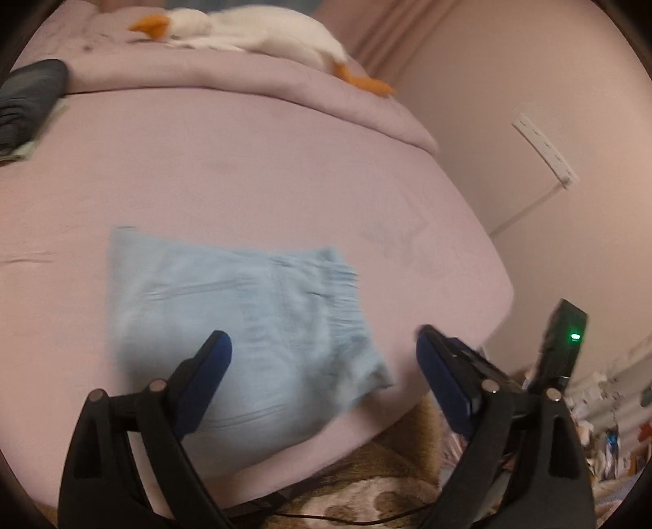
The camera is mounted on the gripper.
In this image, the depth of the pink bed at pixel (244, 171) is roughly 33.2 centimeters.
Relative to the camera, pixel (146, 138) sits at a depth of 27.0 centimeters.
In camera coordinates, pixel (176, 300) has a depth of 18.7 centimeters.
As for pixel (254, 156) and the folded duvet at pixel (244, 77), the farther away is the folded duvet at pixel (244, 77).
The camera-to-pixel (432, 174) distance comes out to 74.4 centimeters.
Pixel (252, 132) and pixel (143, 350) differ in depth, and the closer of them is pixel (143, 350).
